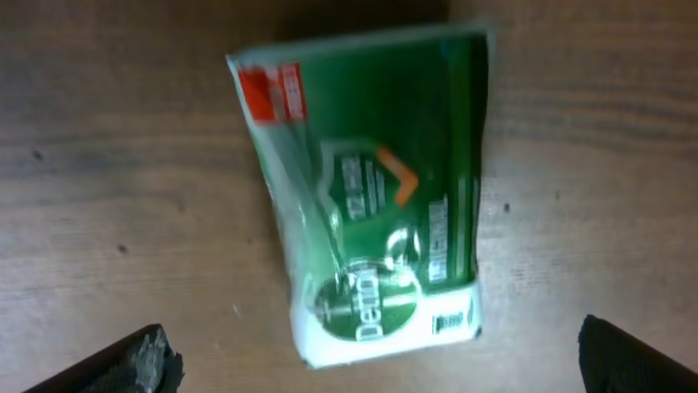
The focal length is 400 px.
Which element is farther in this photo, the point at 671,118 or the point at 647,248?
the point at 647,248

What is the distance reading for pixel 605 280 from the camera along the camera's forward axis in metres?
0.14

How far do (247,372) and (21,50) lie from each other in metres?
0.12

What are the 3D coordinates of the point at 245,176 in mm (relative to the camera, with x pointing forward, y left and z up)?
(117, 30, 6)

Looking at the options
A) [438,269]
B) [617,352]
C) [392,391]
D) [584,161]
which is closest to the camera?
[617,352]

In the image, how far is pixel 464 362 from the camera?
6.15 inches

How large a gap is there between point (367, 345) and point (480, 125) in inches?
2.56

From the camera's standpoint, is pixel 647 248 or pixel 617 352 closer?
pixel 617 352

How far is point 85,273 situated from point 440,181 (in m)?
0.12

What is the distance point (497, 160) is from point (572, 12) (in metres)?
0.04

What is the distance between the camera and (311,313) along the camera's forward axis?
10.2 cm

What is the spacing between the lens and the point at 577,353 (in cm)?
8.7

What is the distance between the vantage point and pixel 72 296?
133 millimetres

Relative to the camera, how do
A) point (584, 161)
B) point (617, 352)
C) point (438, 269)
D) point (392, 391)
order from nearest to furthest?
point (617, 352) → point (438, 269) → point (584, 161) → point (392, 391)

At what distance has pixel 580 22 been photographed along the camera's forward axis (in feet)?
0.34

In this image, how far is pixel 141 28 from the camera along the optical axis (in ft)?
0.32

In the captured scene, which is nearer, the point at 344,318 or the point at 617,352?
the point at 617,352

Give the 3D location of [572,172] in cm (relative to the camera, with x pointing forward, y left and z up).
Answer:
(12.2, -7.0, 0.7)

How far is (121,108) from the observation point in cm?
10.7

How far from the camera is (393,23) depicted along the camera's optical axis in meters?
0.10

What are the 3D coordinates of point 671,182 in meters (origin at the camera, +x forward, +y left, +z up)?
(0.125, -0.106, 0.005)

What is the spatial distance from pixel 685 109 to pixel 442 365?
0.12 m

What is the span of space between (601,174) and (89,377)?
0.14m
